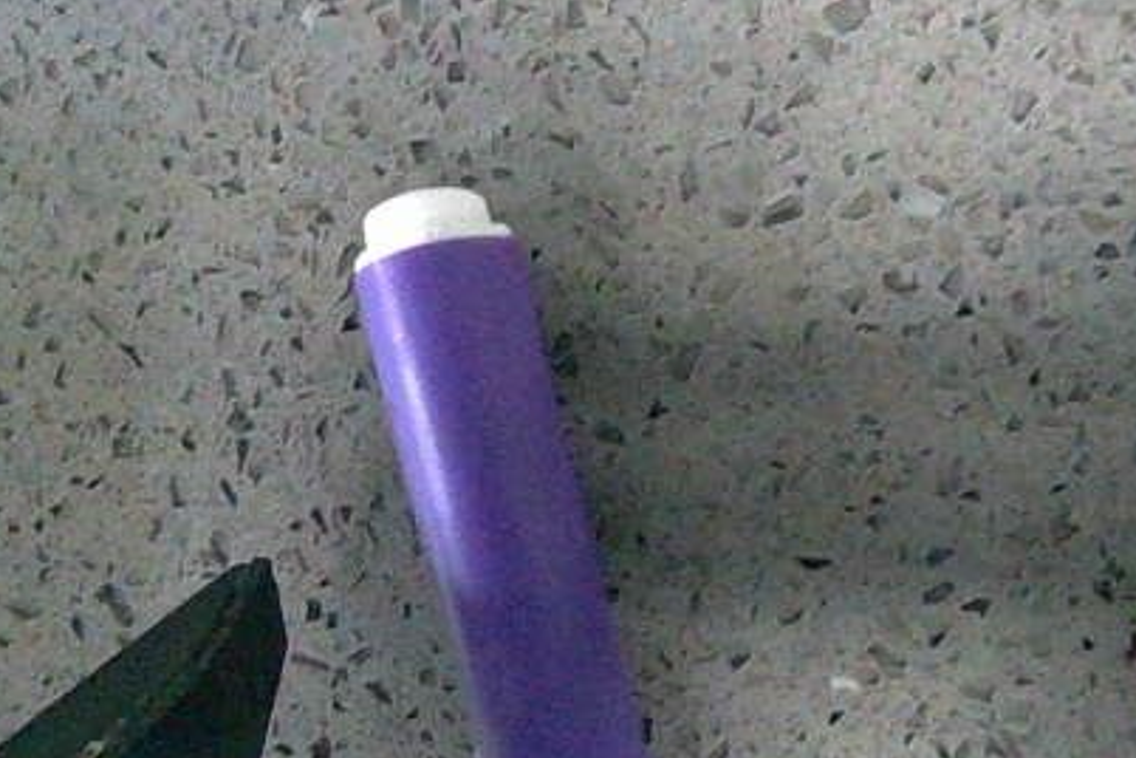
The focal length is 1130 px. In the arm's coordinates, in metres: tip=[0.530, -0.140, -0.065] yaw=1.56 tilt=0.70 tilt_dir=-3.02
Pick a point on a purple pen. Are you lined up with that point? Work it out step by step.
Purple pen: at (439, 272)
Spot straight below the gripper: (716, 609)
Error right in the image ≈ -0.023 m
Error up in the image ≈ 0.028 m
Image right, in the arm's axes = (cos(yaw), sin(yaw)) = (cos(1.56), sin(1.56)) = (0.011, 1.000)
Image up, in the arm's axes = (-sin(yaw), cos(yaw)) = (-1.000, 0.011)
Move = error right × image right + error up × image up = -0.023 × (0.011, 1.000) + 0.028 × (-1.000, 0.011) = (-0.028, -0.023) m
Goal = tip + move = (0.530, -0.140) + (-0.028, -0.023) = (0.502, -0.163) m
Distance to move = √((-0.028)² + (-0.023)²) = 0.036 m
Lined up (within 0.02 m)? 0.036 ≥ 0.02, so no
